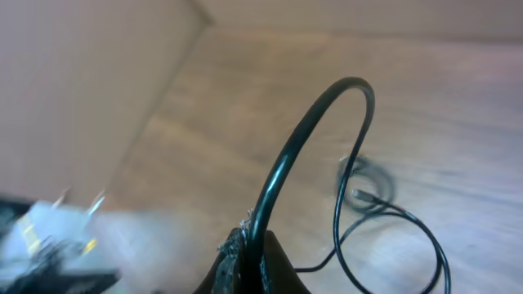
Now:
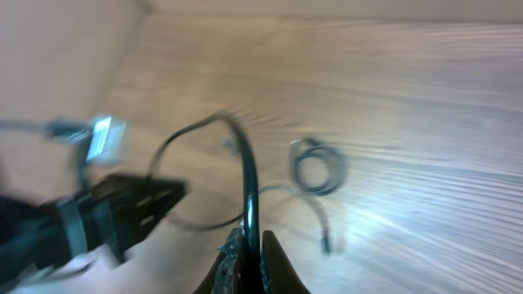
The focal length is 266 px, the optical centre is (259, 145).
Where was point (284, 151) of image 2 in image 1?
[331, 167]
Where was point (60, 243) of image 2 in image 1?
moved
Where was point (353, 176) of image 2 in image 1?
[401, 200]
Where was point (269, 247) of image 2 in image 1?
on the gripper
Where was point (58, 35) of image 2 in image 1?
[129, 44]
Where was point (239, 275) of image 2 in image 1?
on the gripper
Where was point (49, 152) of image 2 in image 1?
[111, 147]
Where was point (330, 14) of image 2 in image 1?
[388, 31]
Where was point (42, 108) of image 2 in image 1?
[110, 107]
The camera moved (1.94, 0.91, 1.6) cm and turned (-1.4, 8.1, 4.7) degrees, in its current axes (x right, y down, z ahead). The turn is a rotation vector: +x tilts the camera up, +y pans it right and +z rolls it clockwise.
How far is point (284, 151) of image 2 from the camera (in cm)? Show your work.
Same point in image 1: (331, 167)
Lens distortion: small
With the camera's turn undone = (331, 167) rotated by (1.4, -8.1, -4.7) degrees = (293, 156)
Disparity in x = 293 - 284 = 9 px, too small to triangulate
Depth ≈ 52.8 cm
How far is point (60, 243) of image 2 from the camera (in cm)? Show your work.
Same point in image 1: it moved, so can't triangulate
Depth ≈ 21.7 cm
